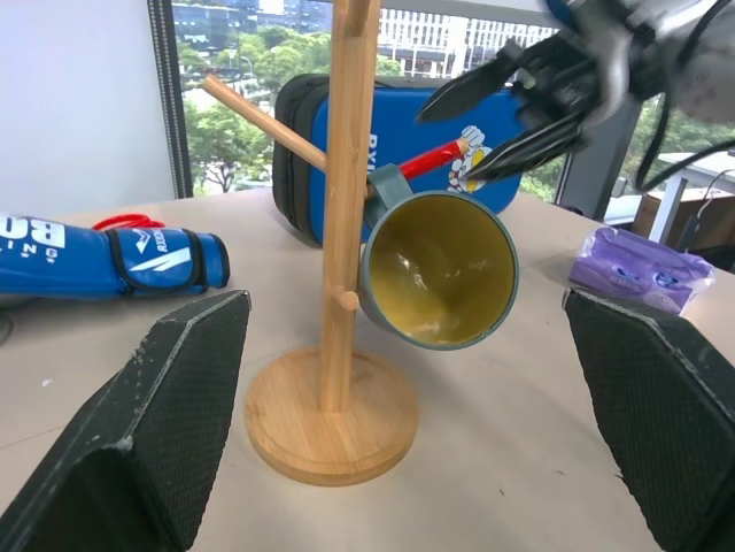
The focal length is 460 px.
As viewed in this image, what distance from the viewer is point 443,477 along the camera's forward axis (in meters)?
0.26

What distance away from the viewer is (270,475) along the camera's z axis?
0.851ft

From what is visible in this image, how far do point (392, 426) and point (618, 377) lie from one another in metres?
0.22

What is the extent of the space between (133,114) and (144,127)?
2.3 cm

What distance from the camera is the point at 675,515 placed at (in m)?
0.07

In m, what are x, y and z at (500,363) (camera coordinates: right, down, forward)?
(0.105, 0.068, 0.361)

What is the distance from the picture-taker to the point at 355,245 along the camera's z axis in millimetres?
237

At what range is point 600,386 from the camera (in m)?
0.09

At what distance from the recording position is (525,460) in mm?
275

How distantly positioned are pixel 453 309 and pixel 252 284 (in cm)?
23.4

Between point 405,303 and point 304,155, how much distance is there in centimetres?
10.9

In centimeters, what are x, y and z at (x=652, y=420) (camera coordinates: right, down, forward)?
(4.5, 2.3, 7.1)

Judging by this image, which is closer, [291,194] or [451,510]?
[451,510]

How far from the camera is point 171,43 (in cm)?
65.9

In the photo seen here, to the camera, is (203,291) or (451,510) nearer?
(451,510)

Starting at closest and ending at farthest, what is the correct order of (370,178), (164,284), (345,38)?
(345,38), (370,178), (164,284)

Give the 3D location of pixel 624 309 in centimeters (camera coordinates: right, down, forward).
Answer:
(4.6, 0.6, 8.0)

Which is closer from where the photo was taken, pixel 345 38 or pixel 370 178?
pixel 345 38

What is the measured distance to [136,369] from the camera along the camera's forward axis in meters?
0.07

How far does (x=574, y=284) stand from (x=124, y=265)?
1.479 feet

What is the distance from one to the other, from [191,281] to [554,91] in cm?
32.6

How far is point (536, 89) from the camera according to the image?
29.7cm

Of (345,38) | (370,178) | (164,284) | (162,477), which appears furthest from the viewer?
(164,284)
